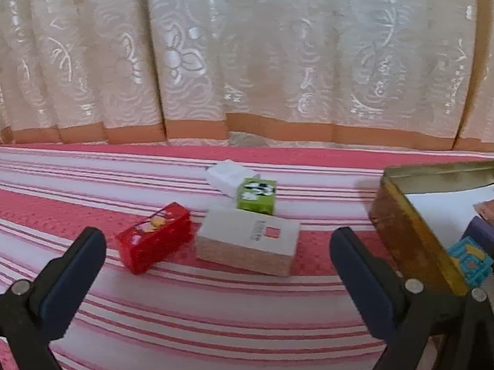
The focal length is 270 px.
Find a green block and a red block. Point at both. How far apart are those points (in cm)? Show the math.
Green block: pixel (255, 194), depth ≈ 23.4 cm
Red block: pixel (152, 239), depth ≈ 18.8 cm
Gap across the image ≈ 8.6 cm
Depth gap = 23.4 − 18.8 = 4.6 cm
Total distance = √(gap across the image² + depth gap²) = √(8.6² + 4.6²) = 9.8 cm
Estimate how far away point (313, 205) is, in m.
0.26
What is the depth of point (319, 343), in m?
0.13
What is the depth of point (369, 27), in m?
0.29
